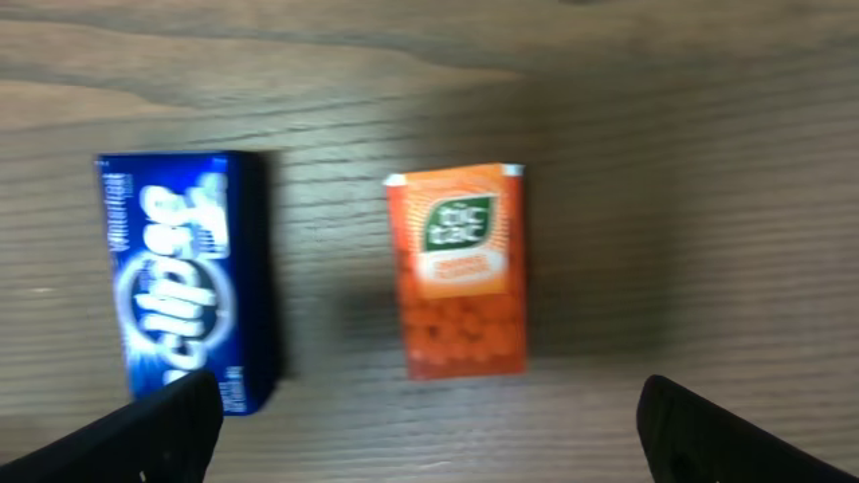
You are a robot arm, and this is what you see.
From the fingertips, how far forward (along the gripper axis) is the blue candy box at pixel x=188, y=295 (cm)? Just the number. 2.6
how much left or right till im lined up with the blue candy box at pixel x=188, y=295
[cm] Just the number. Positive means right. -6.6
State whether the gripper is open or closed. The gripper is open.
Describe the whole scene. A blue Eclipse pack and an orange Tic Tac box lie on a brown wooden surface with visible grain. The Eclipse pack is on the left and the Tic Tac box is near the middle. Two dark gripper fingers reach in from the bottom corners.
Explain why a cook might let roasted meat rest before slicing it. Resting helps the meat hold on to more of its juices when it is cut.
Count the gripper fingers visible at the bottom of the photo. There are two gripper fingers visible.
I need to know whether the orange candy box at pixel x=459, y=289 is less than 8.9 cm from the hand's fingertips. yes
